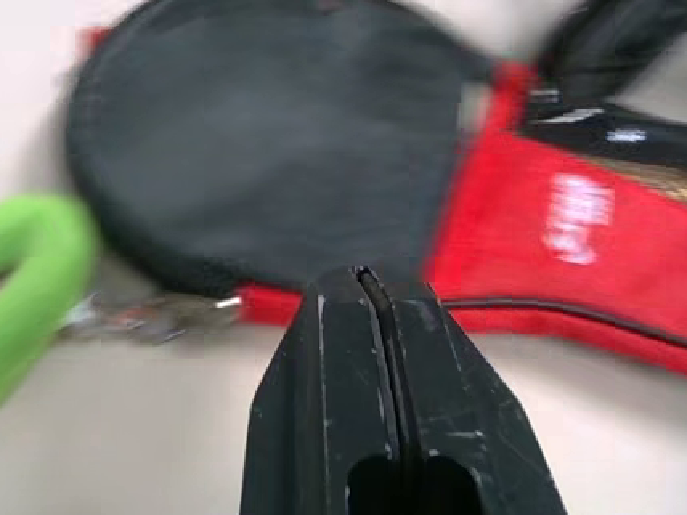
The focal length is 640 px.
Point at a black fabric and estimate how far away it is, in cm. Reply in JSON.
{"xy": [262, 133], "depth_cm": 24.1}
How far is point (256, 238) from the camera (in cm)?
21.1
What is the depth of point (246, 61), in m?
0.26
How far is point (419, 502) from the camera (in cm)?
6.2
